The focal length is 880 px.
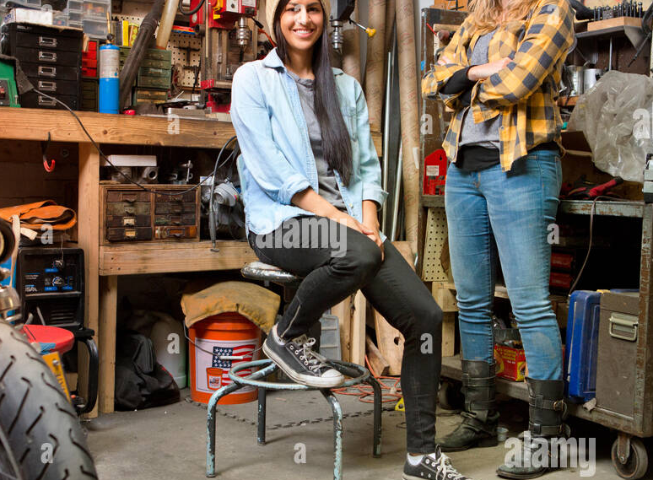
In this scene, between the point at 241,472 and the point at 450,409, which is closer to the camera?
the point at 241,472

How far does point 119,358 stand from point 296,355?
49.1 inches

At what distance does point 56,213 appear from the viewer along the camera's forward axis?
3.40 metres

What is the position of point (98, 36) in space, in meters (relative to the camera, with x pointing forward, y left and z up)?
(3.98, 1.03, 0.91)

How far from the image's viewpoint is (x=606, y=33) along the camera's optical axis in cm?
371

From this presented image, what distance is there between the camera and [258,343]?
359cm

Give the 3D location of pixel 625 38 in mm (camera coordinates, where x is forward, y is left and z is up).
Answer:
(3761, -1249, 841)

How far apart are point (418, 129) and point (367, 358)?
1248mm

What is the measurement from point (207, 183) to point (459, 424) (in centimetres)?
142

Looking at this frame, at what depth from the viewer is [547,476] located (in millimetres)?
2760

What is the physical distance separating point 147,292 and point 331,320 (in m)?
0.96

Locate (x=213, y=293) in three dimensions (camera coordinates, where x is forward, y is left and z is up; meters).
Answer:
(3.52, 0.45, -0.21)

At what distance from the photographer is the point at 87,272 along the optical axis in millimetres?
3363

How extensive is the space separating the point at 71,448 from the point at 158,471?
146 centimetres

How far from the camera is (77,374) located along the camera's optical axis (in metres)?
3.45

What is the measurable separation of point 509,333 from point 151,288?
1.86m

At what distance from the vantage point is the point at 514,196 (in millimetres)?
2754

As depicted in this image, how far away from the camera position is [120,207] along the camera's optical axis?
341cm

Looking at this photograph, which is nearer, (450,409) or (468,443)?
(468,443)

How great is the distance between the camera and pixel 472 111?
283 cm

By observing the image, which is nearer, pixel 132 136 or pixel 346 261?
pixel 346 261

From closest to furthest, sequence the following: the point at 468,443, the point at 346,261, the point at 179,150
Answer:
the point at 346,261
the point at 468,443
the point at 179,150

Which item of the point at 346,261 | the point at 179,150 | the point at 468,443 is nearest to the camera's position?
the point at 346,261
